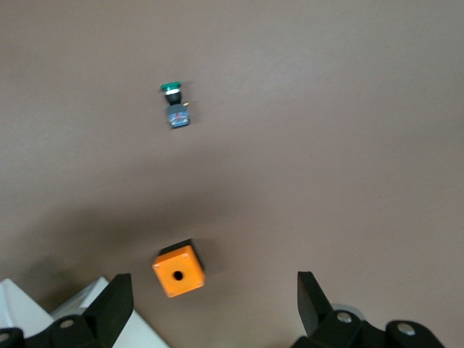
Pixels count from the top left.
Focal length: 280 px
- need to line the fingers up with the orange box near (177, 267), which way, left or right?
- left
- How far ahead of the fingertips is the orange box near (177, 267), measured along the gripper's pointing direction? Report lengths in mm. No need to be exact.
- ~361 mm
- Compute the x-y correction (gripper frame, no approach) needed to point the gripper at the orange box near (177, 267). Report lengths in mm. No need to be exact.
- left 93 mm, then down 162 mm
